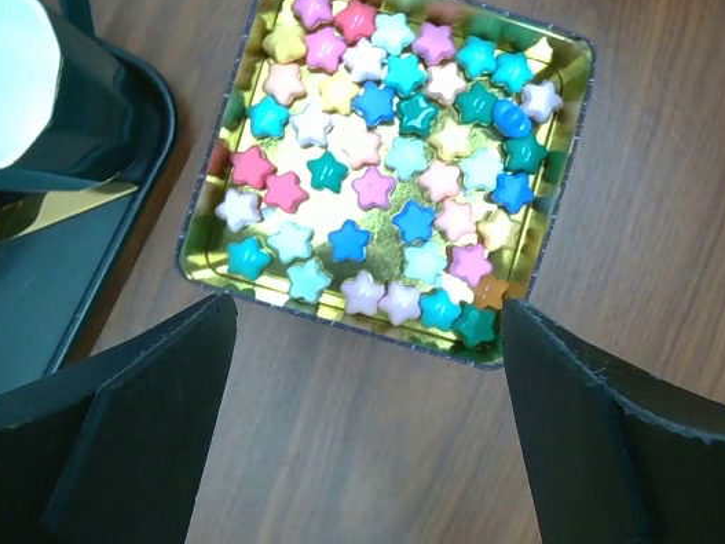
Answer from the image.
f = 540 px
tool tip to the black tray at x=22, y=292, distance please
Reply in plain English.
Measured from the fingertips, the black tray at x=22, y=292 is 253mm away.
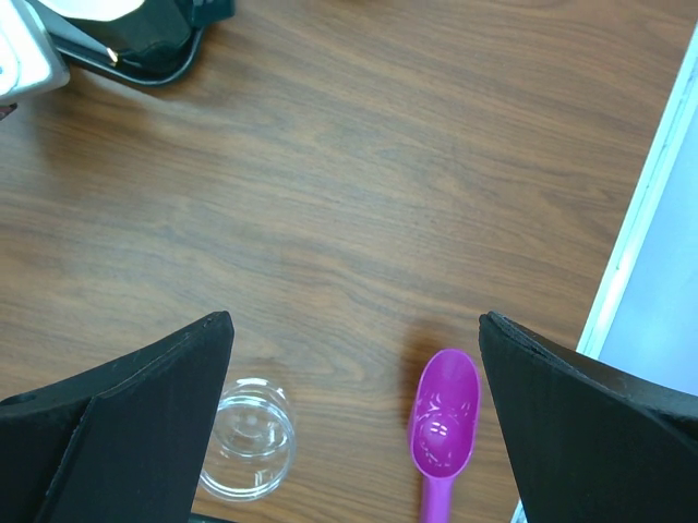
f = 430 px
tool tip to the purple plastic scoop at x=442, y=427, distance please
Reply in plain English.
Measured from the fingertips, the purple plastic scoop at x=442, y=427 is 294mm away.
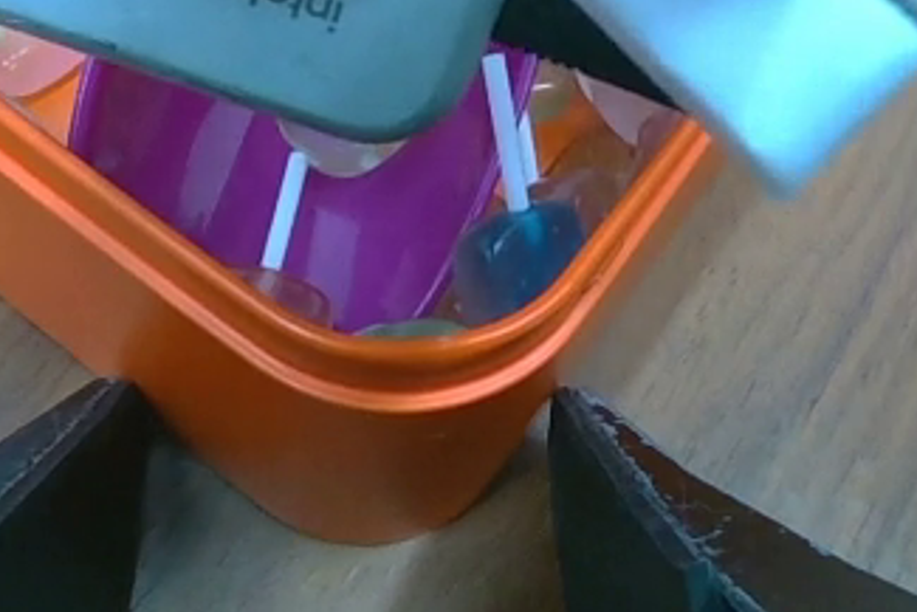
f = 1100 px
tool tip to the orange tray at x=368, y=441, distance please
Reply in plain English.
Measured from the fingertips, the orange tray at x=368, y=441 is 39mm away.
